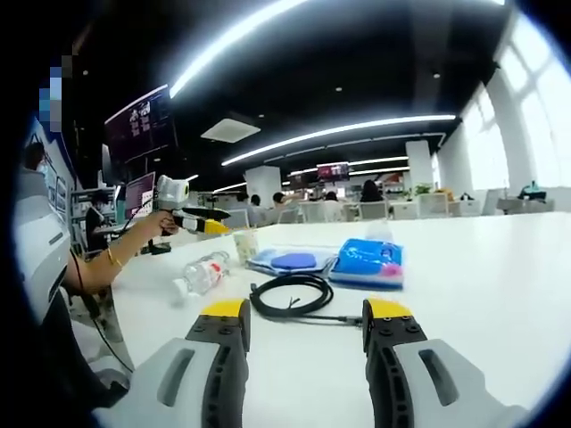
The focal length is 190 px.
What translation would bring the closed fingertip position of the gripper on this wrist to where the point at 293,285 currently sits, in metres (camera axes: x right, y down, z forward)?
(-0.027, 0.075, 0.213)

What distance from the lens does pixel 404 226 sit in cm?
84.5

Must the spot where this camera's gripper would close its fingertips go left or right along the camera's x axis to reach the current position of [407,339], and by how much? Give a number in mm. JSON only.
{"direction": "right", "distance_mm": 33}

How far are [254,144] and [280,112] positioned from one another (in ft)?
4.854

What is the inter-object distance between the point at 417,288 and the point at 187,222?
46.6 cm

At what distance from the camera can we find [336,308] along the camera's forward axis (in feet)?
0.801

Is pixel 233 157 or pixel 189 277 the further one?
pixel 233 157

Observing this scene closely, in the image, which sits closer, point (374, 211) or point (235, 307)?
point (235, 307)

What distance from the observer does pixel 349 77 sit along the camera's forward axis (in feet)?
7.537

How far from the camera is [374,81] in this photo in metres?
2.348

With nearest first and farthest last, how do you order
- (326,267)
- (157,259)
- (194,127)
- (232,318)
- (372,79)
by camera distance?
1. (232,318)
2. (326,267)
3. (157,259)
4. (372,79)
5. (194,127)

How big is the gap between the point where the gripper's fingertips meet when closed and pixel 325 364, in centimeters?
8.7

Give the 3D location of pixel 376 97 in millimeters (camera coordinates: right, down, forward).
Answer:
(1381, -2212, 2804)

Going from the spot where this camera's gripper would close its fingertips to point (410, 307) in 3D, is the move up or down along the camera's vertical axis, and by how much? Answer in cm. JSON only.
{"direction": "down", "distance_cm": 6.9}

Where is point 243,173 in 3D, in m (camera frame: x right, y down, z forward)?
(-1.676, -1.227, 5.074)

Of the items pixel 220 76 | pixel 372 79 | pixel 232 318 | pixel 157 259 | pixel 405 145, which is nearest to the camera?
pixel 232 318

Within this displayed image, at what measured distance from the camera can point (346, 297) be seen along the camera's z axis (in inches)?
10.79

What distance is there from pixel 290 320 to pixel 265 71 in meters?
2.953

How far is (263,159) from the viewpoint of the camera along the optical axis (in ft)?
16.519

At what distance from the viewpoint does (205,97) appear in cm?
239.2

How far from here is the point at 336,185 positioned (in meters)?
3.623

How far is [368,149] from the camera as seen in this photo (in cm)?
490.7

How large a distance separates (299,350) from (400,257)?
213 millimetres

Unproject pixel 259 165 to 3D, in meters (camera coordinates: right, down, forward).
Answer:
(-1.209, -1.439, 5.070)

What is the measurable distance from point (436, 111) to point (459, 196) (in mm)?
1894

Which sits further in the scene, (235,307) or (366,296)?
(366,296)

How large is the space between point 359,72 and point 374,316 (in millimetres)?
3181
